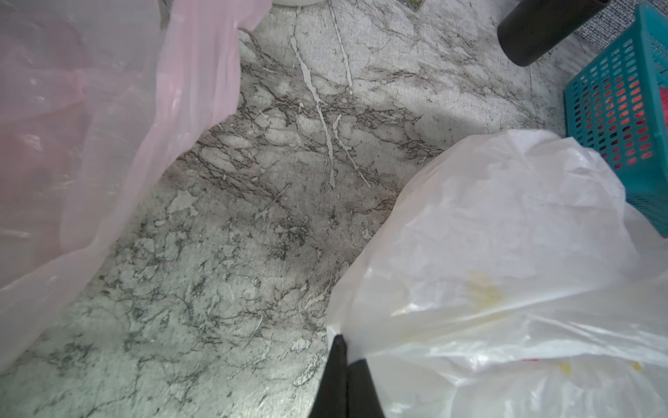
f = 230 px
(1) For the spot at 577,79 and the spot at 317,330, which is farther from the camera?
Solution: My answer is the spot at 577,79.
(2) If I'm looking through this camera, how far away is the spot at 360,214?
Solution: Roughly 23.1 cm.
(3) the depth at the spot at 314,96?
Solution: About 23.8 cm from the camera.
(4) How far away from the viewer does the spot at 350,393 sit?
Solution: 6.5 cm.
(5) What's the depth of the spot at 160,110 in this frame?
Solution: The spot at 160,110 sits about 10.9 cm away.
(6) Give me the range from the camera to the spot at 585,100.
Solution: 35.0 cm, roughly.
